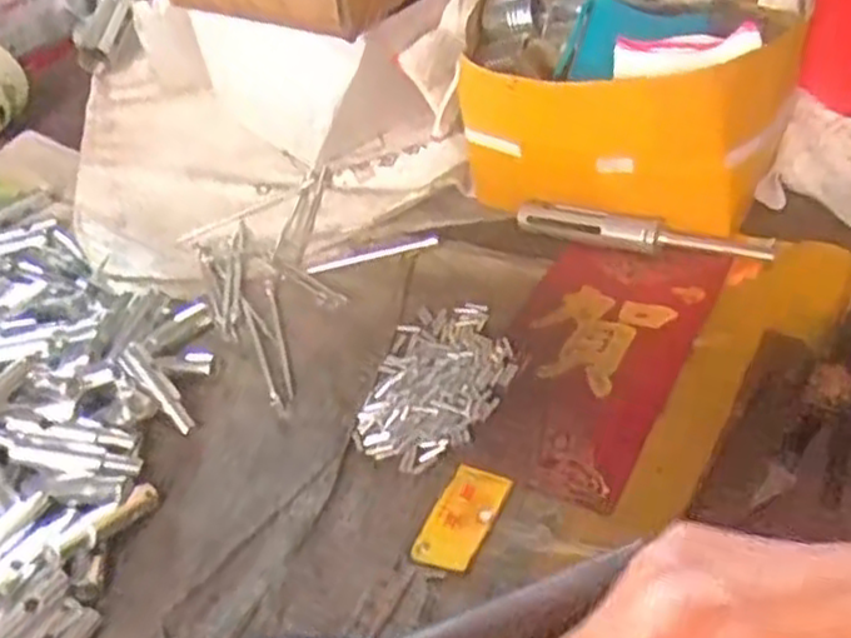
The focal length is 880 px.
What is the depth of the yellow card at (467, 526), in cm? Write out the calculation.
Edge pixels: (487, 471), (433, 567)
Physical span across the view: about 4.3 cm
Apparent span = sqrt((487 - 433)^2 + (567 - 471)^2) = 110 px
Depth = focal length * physical span / apparent span = 880 * 4.3 / 110 = 34.4 cm
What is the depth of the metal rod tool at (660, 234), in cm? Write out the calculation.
Edge pixels: (515, 216), (775, 255)
Physical span across the view: about 13.7 cm
Apparent span = sqrt((775 - 515)^2 + (255 - 216)^2) = 263 px
Depth = focal length * physical span / apparent span = 880 * 13.7 / 263 = 45.8 cm
